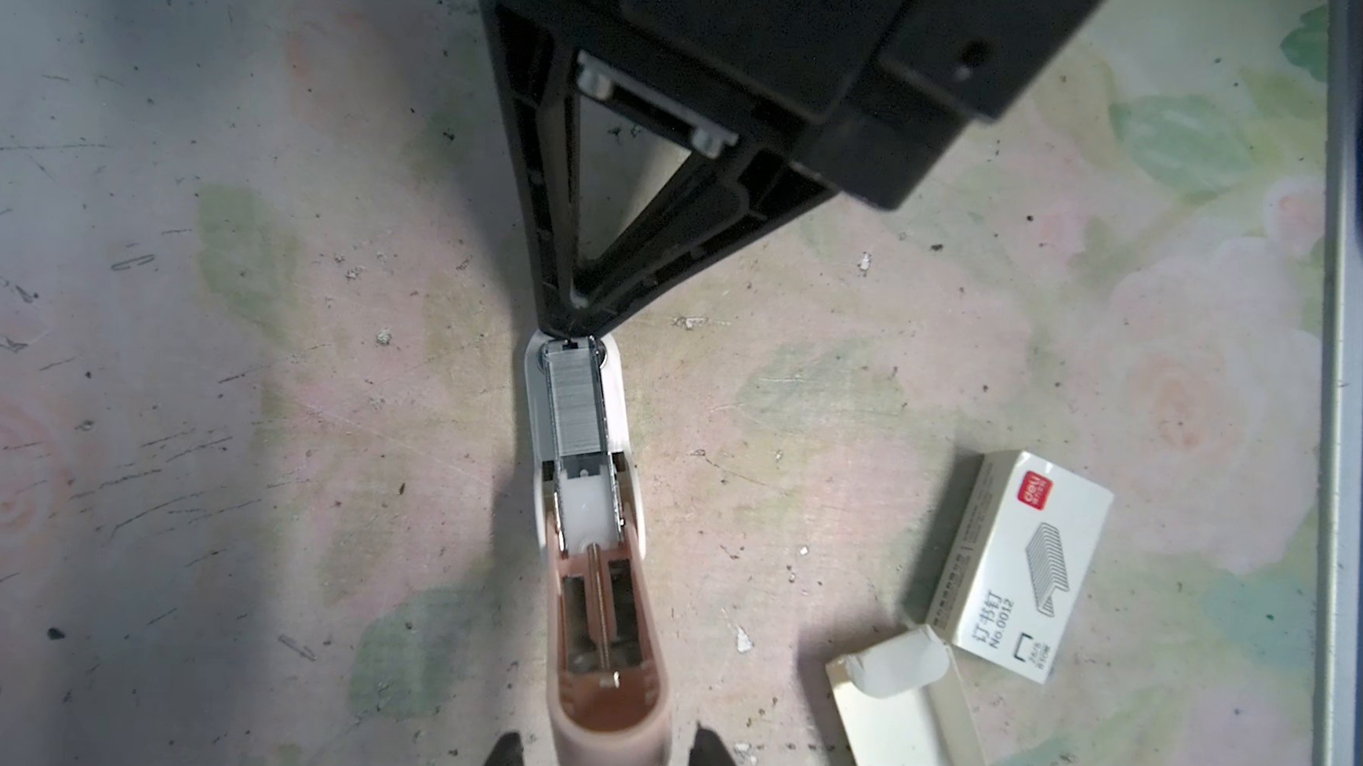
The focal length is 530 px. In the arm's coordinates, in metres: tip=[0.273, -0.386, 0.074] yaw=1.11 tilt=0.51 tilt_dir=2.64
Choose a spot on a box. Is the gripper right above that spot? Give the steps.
Box: pixel (1034, 516)
Going straight down, the gripper lands at: (592, 643)
Offset right in the picture ≈ 0.123 m
Offset up in the picture ≈ 0.036 m
Picture right, in the arm's axes = (cos(yaw), sin(yaw)) = (cos(1.11), sin(1.11)) = (0.445, 0.896)
Picture up, in the arm's axes = (-sin(yaw), cos(yaw)) = (-0.896, 0.445)
Move = offset right × picture right + offset up × picture up = 0.123 × (0.445, 0.896) + 0.036 × (-0.896, 0.445) = (0.022, 0.126) m
New position = tip + move = (0.273, -0.386) + (0.022, 0.126) = (0.295, -0.260) m
Distance to move = √(0.022² + 0.126²) = 0.128 m
Lined up (within 0.02 m)? 0.128 ≥ 0.02, so no
